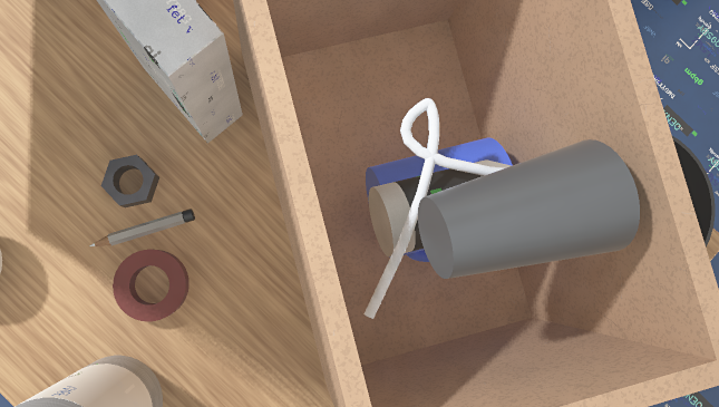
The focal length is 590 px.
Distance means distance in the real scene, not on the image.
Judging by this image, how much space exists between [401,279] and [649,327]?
203mm

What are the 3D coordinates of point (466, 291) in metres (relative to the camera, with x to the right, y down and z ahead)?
(0.092, 0.077, 0.519)

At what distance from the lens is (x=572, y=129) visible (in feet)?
1.269

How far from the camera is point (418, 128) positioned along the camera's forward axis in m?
0.527

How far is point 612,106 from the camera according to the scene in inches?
13.43

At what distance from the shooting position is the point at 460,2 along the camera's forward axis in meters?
0.503

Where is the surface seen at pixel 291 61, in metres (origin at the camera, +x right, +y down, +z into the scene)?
(-0.060, -0.125, 0.516)

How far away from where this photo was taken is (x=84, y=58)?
49.4 cm

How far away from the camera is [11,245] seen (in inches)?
18.55

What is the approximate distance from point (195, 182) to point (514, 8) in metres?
0.286

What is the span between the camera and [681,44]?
53.94 inches

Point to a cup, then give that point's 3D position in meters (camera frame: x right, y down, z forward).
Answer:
[532,213], at (0.088, 0.005, 0.309)

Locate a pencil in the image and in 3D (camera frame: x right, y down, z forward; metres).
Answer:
(146, 229), at (-0.178, 0.021, 0.479)

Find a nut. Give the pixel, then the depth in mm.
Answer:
(116,174), 475 mm

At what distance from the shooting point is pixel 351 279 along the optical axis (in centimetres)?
50.6
